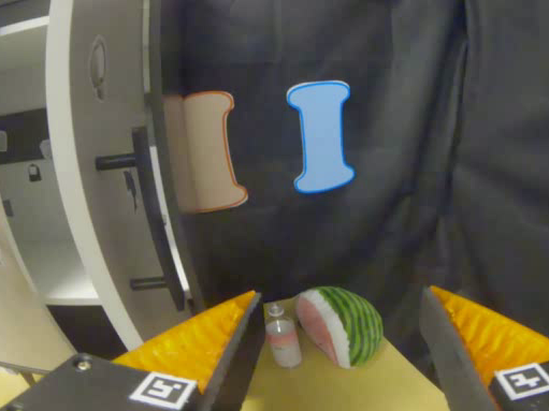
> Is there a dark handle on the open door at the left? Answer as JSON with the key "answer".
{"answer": "yes"}
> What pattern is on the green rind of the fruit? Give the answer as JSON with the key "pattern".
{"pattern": "stripes"}
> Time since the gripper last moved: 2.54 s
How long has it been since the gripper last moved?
2.54 s
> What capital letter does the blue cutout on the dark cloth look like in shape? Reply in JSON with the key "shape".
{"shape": "letter I"}
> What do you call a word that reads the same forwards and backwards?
A palindrome
> For the log: distance between the small bottle at <284, 336> and the watermelon slice at <344, 326>?
about 123 mm
